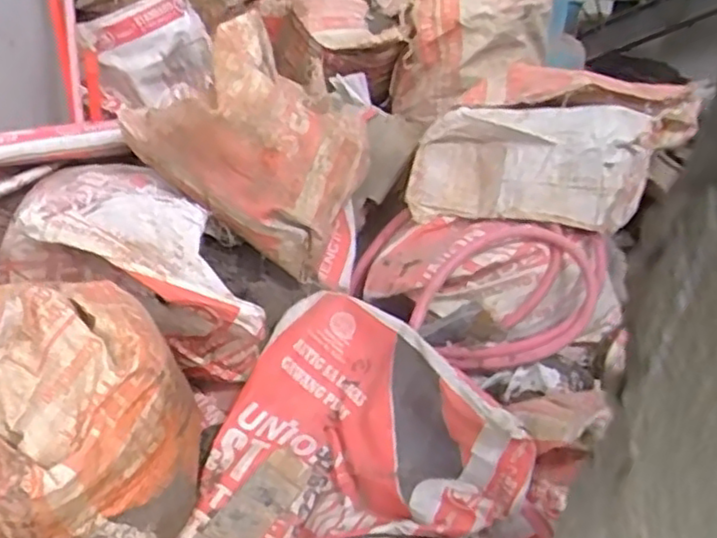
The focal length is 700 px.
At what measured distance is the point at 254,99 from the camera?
0.900 m

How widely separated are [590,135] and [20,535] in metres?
0.815

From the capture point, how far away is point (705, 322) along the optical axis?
140 millimetres

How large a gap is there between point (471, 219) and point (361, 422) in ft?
1.191

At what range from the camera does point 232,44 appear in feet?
3.227

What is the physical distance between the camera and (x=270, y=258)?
3.217 feet

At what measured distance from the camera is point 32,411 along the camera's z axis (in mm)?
583

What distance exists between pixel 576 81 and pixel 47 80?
3.069 ft

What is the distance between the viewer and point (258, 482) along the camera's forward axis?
31.25 inches

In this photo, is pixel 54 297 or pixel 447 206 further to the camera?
pixel 447 206

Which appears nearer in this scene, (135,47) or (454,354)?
(454,354)

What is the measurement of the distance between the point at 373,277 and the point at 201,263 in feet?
0.866

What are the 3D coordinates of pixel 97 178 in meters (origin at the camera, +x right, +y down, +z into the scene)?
(-0.383, -0.133, 1.023)

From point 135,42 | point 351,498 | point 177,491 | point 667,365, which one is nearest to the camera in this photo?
point 667,365

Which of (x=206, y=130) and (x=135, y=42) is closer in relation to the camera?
(x=206, y=130)

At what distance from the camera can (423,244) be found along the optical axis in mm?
1065

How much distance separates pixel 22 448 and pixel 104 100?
942 mm

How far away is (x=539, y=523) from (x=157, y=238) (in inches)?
22.46

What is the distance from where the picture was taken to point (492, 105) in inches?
42.24

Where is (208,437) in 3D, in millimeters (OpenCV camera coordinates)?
(-187, 210, 869)

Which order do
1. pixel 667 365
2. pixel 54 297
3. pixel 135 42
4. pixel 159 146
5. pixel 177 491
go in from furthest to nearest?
pixel 135 42 → pixel 159 146 → pixel 177 491 → pixel 54 297 → pixel 667 365

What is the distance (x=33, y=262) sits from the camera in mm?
933

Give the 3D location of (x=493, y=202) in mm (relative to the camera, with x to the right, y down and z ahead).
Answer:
(199, -98, 1028)
